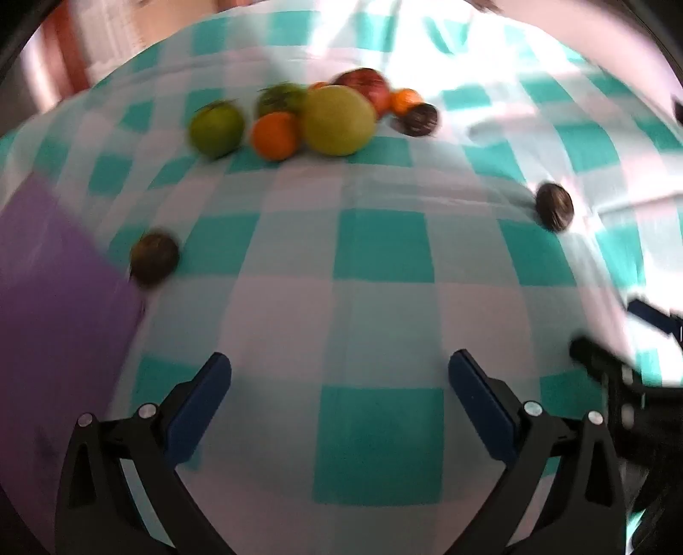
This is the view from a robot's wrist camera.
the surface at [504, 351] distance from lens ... 110 mm
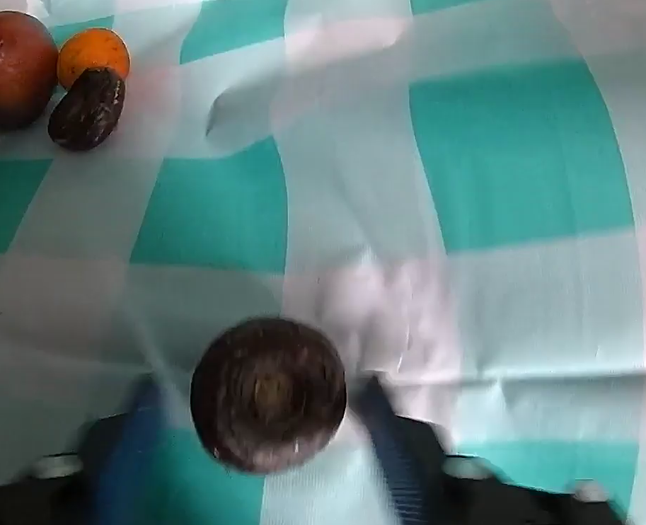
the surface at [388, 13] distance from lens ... 149 mm
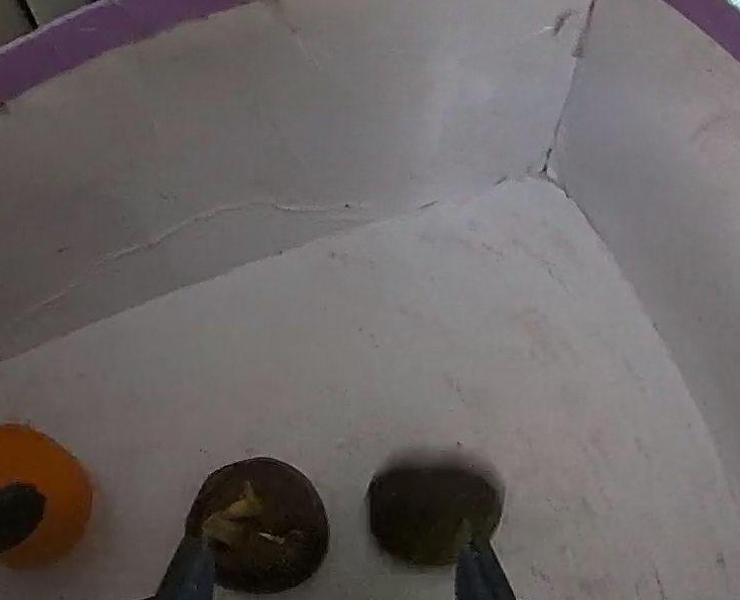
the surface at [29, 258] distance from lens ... 189 mm
